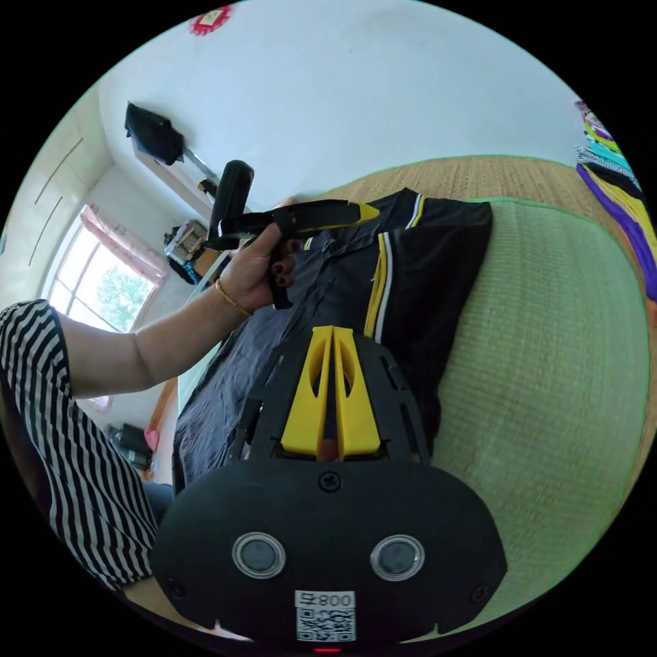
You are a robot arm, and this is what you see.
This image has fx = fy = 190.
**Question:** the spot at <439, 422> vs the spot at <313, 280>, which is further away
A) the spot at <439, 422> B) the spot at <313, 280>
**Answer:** B)

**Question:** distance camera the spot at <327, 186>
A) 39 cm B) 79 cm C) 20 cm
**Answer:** B)

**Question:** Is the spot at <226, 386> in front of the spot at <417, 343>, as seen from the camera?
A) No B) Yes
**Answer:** A)

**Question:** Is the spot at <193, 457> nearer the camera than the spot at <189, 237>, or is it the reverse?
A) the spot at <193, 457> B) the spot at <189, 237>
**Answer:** A)

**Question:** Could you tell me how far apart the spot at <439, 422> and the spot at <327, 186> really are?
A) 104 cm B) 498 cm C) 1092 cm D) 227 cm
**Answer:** A)

